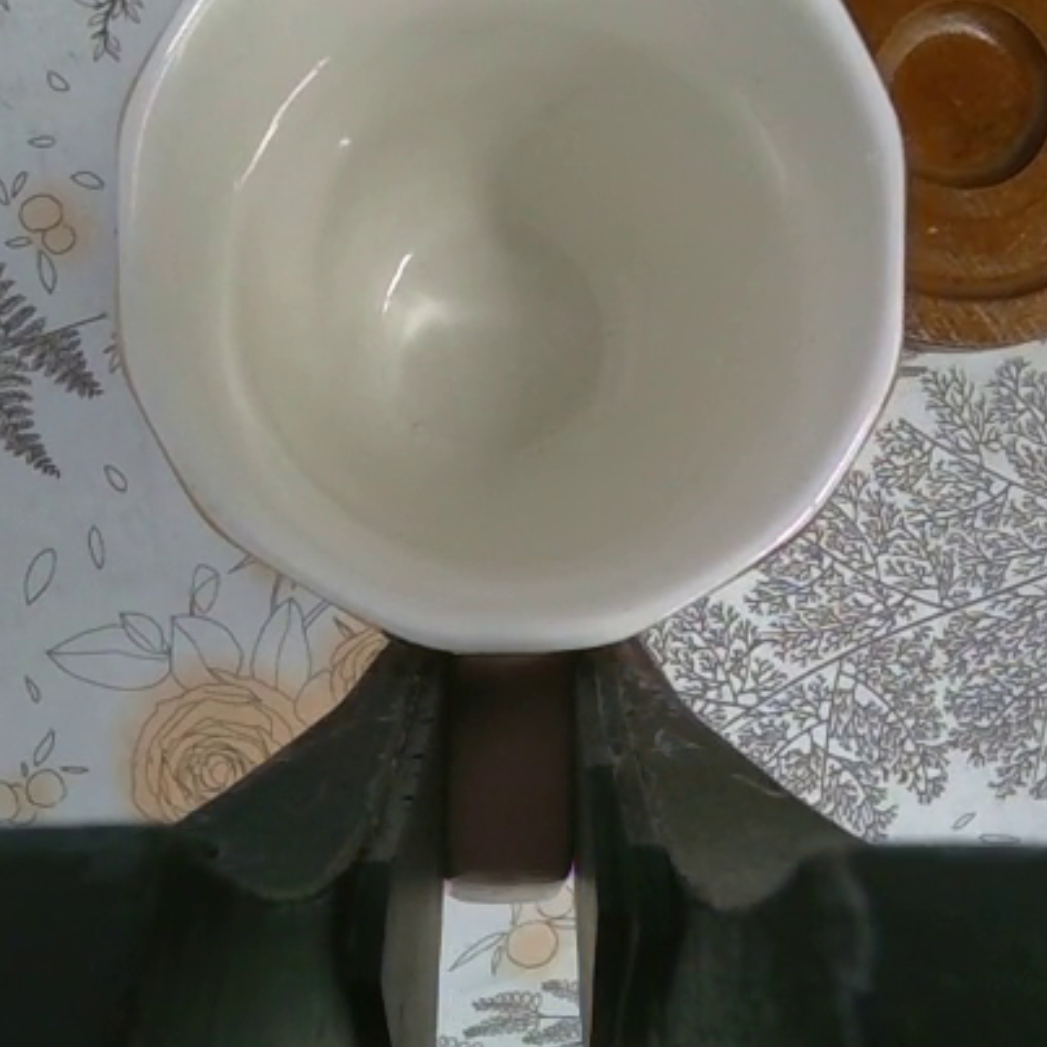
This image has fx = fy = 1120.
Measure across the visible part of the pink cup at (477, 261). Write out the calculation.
Physical size ≈ 7.8 cm
Endpoints: (118, 261), (900, 261)
Size in the image = 900 - 118 = 782 px
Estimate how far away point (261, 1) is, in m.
0.109
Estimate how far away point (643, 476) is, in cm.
12.6
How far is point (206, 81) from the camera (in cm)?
10.8
